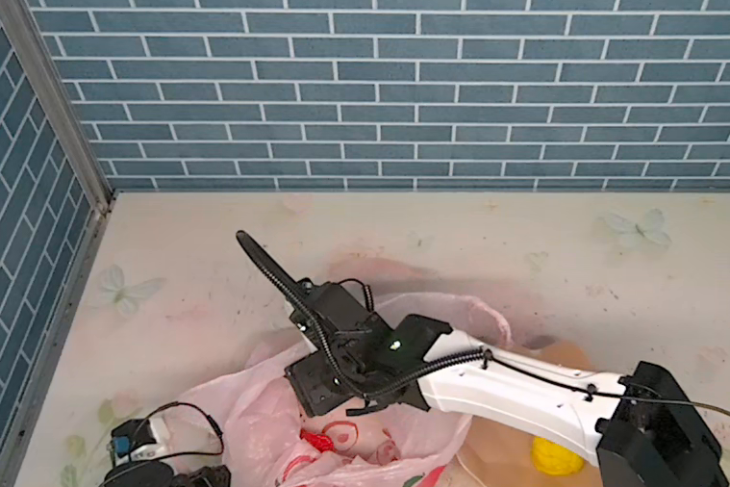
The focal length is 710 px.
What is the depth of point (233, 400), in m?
0.819
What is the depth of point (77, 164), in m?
1.195
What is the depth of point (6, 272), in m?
0.988
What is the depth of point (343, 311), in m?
0.701
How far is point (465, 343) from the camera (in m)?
0.643
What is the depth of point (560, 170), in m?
1.241
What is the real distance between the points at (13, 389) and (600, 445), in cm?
86.0
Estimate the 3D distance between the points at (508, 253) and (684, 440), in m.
0.621
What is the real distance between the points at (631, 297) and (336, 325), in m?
0.592
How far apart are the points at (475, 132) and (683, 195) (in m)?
0.391
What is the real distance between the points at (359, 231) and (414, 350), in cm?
54.5
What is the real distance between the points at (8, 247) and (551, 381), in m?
0.806
